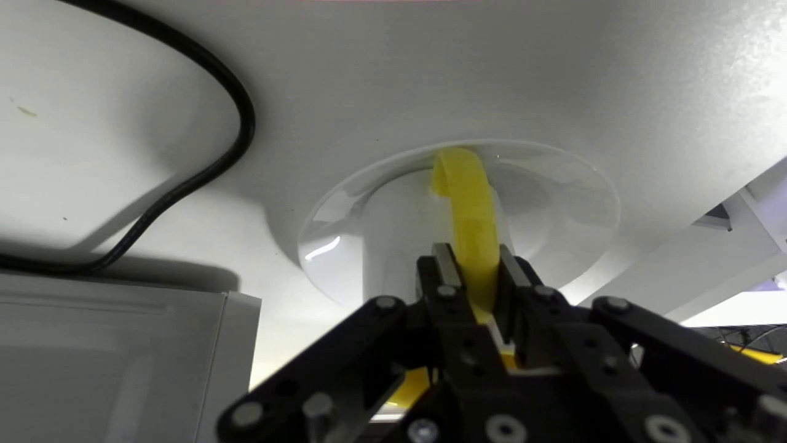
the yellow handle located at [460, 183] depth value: 17cm
